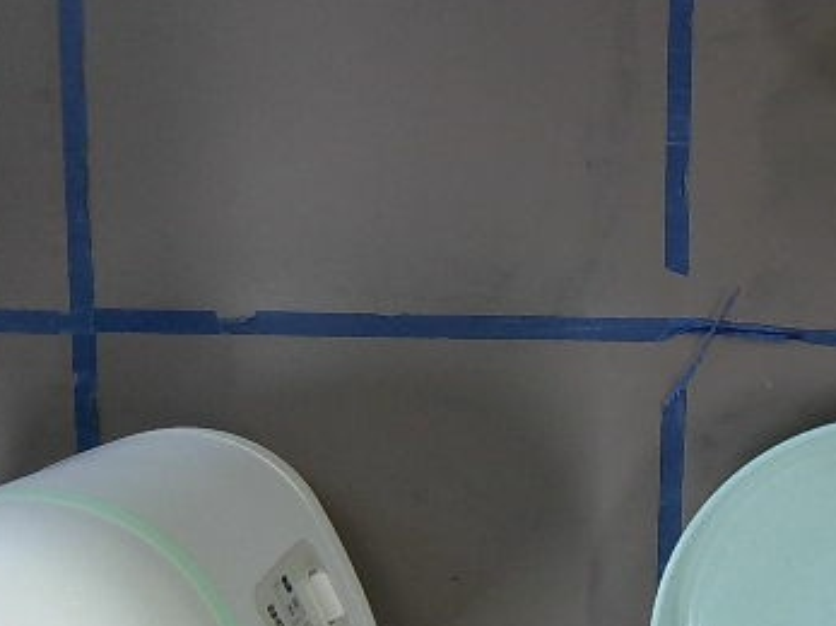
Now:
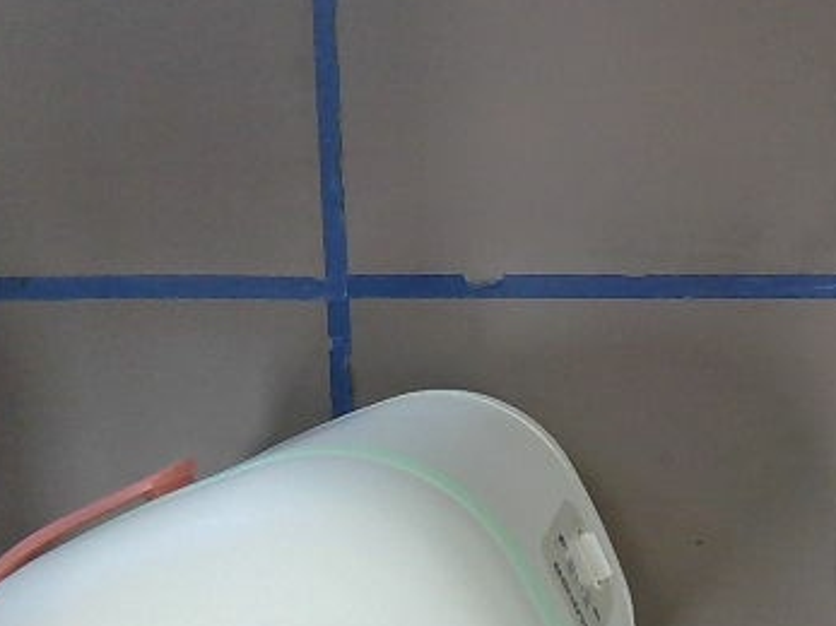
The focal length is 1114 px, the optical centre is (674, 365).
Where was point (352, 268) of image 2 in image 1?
[99, 302]
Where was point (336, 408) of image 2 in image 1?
[80, 443]
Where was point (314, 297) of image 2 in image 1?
[59, 331]
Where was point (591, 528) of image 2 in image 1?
[329, 567]
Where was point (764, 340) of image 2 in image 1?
[517, 380]
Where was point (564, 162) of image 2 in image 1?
[318, 201]
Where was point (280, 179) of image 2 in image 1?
[22, 210]
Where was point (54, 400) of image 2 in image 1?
out of view
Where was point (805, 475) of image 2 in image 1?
[558, 512]
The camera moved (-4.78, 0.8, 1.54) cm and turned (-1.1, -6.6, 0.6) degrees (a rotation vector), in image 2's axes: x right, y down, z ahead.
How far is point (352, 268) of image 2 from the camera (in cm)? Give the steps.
In image 1: (99, 302)
Lens distortion: small
Without the rotation = (99, 302) rotated by (1.1, 6.6, -0.6) degrees = (252, 289)
Parallax in x = 252 − 352 = -100 px
Pixels from centre = 252 − 674 = -422 px
Depth = (focal length × move right − pixels from centre × move ahead) / parallax = (1114 × (-4.78) − (-422) × 1.54) / (-100) = (-5324.92 − (-649.88)) / (-100) = -4675.04 / (-100) = 46.8 cm
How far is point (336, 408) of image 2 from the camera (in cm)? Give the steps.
In image 1: (80, 443)
Lens distortion: small
Without the rotation = (80, 443) rotated by (1.1, 6.6, -0.6) degrees = (237, 423)
Parallax in x = 237 − 336 = -99 px
Pixels from centre = 237 − 674 = -437 px
Depth = (focal length × move right − pixels from centre × move ahead) / parallax = (1114 × (-4.78) − (-437) × 1.54) / (-99) = (-5324.92 − (-672.98)) / (-99) = -4651.94 / (-99) = 47.0 cm
